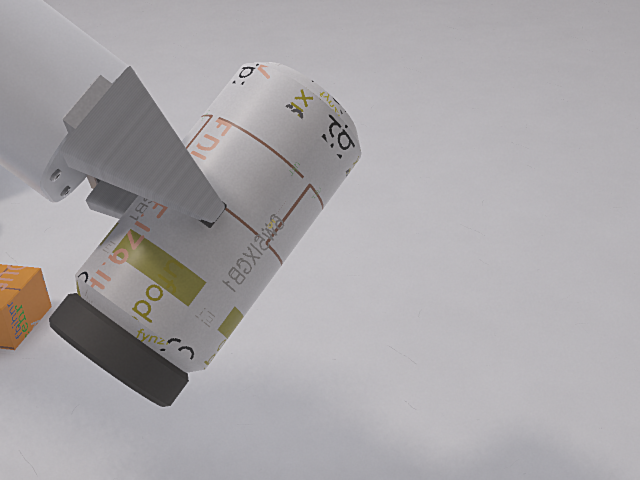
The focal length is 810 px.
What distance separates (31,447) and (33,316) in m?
0.123

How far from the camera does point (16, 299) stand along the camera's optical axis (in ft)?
1.812

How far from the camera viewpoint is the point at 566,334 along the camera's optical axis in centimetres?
54.0

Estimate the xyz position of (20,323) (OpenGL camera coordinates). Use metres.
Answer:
(-0.207, -0.058, -0.559)

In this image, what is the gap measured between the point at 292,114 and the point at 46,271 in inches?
16.04

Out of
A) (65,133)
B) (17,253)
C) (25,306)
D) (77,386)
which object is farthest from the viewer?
(17,253)

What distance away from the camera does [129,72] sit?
0.827ft

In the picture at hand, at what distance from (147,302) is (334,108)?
0.099m

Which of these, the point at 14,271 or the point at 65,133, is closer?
the point at 65,133

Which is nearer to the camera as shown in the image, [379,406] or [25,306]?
[379,406]

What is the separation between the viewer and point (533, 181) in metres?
0.723

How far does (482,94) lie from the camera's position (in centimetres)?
90.1

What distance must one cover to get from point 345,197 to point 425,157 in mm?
107

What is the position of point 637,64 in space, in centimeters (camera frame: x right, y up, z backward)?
(37.5, 20.7, -95.4)

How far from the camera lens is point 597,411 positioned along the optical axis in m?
0.478

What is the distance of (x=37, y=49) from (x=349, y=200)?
456 millimetres

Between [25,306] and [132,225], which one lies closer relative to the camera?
[132,225]

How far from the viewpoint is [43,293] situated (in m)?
0.585

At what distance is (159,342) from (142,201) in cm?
5.3

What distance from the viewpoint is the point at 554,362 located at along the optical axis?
1.695ft

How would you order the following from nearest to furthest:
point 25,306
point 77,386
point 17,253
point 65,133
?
point 65,133
point 77,386
point 25,306
point 17,253

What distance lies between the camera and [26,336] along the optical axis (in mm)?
568

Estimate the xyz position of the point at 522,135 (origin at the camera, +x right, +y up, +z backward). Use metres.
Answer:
(0.202, 0.104, -0.805)
